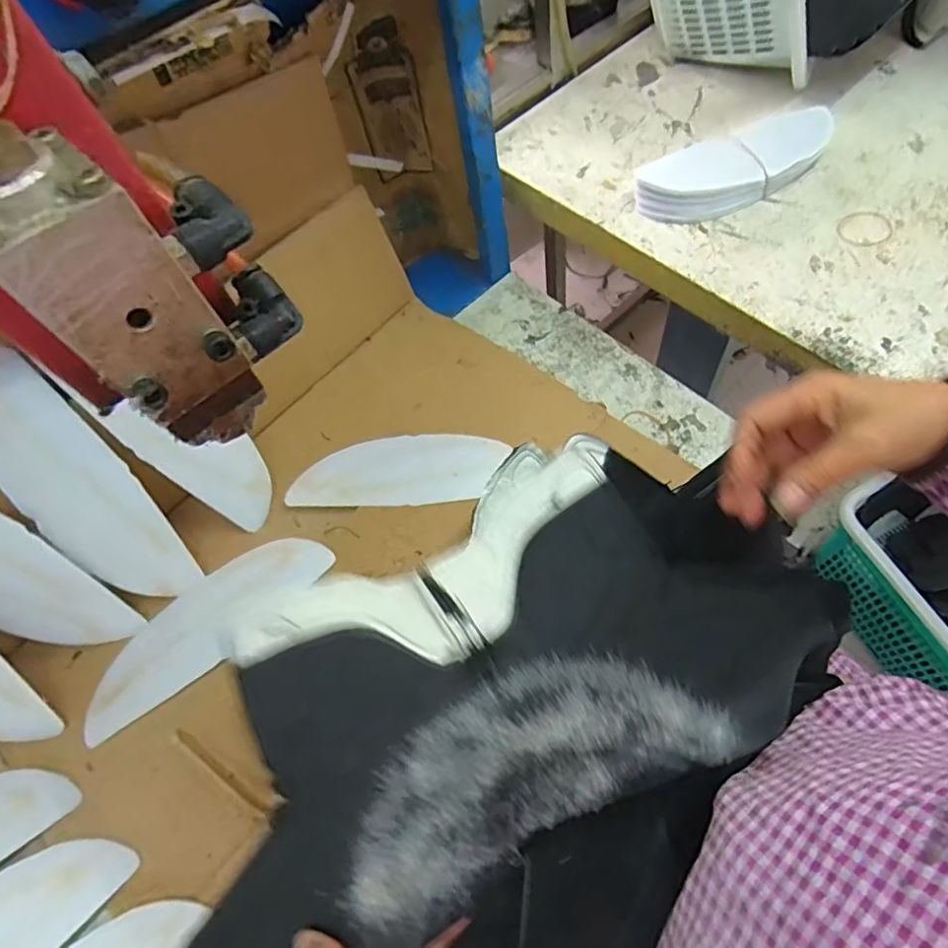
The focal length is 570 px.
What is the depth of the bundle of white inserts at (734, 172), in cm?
56.4
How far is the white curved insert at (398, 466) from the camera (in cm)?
51.5
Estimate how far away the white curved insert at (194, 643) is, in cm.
45.0
